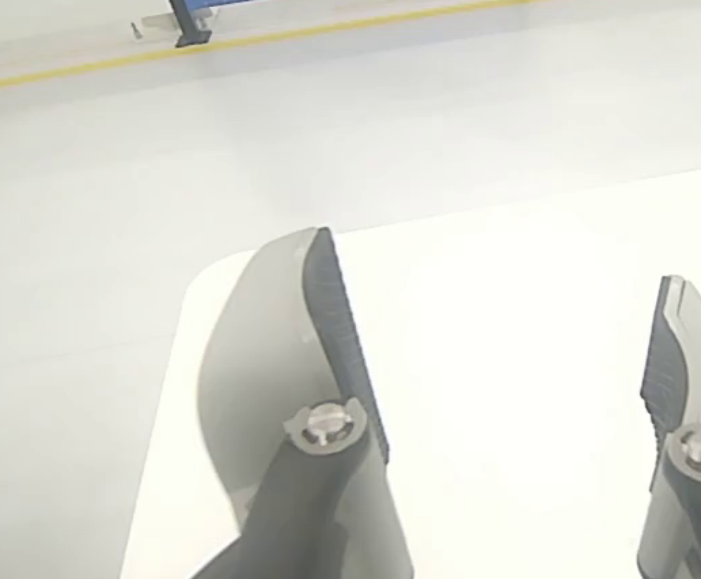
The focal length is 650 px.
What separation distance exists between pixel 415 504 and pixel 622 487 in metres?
0.13

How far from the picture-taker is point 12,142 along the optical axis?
2764 millimetres

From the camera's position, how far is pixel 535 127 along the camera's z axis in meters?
2.08

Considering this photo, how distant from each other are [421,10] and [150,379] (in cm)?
221.8

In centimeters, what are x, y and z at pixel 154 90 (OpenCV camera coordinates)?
(-77.6, -80.5, 290.8)

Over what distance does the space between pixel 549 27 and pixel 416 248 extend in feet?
7.94

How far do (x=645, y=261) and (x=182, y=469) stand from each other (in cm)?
39.1

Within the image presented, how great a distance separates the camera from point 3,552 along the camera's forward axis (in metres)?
1.37

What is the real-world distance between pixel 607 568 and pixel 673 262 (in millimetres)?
279

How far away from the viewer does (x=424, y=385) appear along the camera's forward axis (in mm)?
482

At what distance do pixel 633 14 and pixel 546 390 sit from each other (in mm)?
2686

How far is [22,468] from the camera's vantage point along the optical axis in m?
1.52

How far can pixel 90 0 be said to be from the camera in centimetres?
312.1

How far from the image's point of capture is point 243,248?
6.320 ft

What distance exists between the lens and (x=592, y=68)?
2295mm

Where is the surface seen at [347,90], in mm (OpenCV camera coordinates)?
(-11, -752, 2552)

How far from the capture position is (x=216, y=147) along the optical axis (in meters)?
2.42

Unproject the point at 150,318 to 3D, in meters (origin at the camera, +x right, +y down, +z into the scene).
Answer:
(-0.487, 0.074, 1.794)
